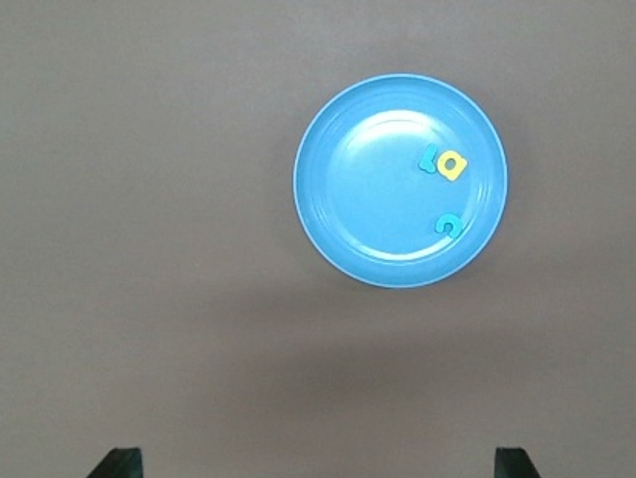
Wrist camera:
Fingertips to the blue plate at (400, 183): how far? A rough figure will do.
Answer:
Around 0.42 m to the blue plate at (400, 183).
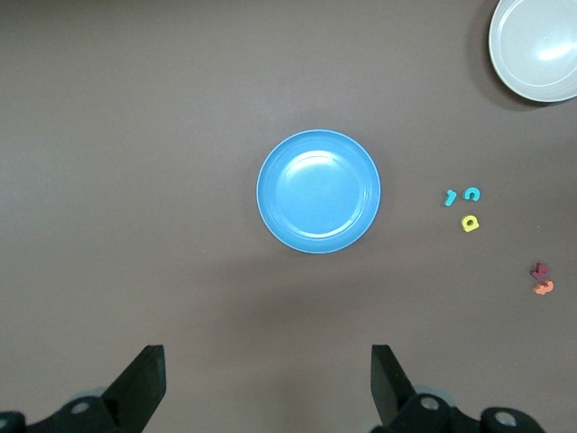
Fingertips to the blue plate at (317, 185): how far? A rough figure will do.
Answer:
Around 0.43 m to the blue plate at (317, 185).
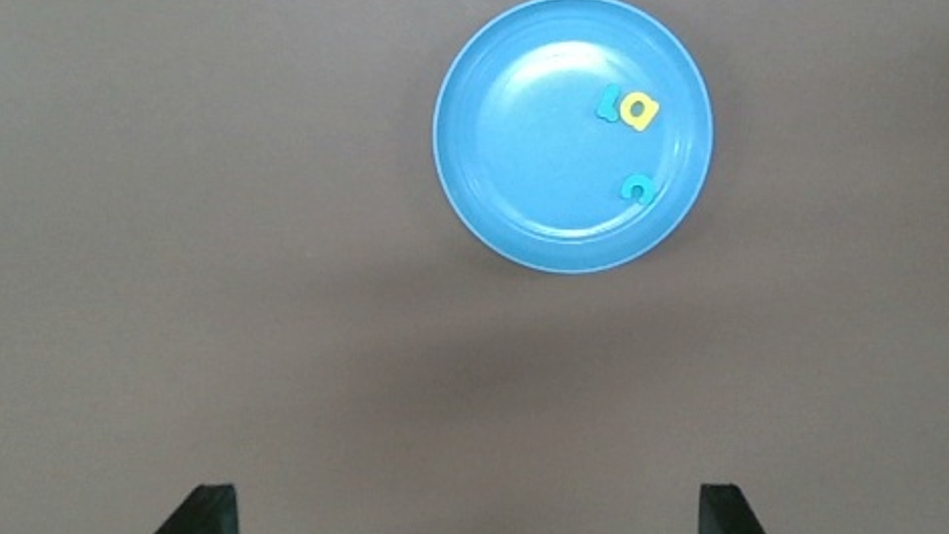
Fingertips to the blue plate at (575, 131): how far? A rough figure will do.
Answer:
Around 0.42 m to the blue plate at (575, 131).
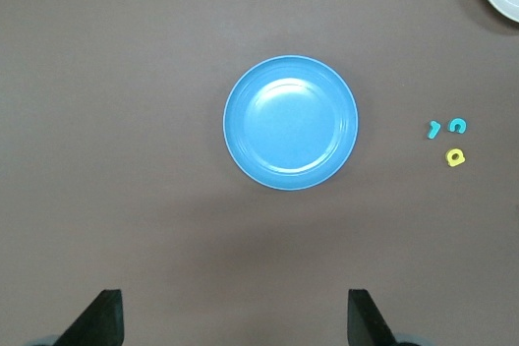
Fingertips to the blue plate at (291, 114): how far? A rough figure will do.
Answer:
Around 0.43 m to the blue plate at (291, 114).
